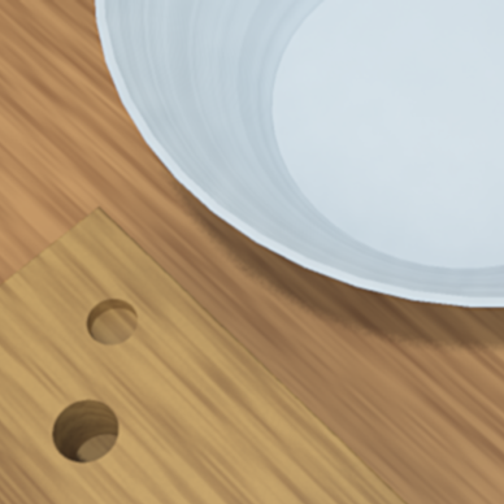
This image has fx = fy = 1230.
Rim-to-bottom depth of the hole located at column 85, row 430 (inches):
0.8 inches
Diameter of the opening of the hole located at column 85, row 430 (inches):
0.5 inches
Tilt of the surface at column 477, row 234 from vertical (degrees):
90 deg
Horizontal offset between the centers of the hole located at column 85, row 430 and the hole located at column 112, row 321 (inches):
0.9 inches
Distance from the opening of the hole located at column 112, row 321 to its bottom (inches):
0.2 inches
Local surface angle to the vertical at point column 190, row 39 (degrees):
32 deg
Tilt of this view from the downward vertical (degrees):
28 deg
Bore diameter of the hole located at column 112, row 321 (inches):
0.4 inches
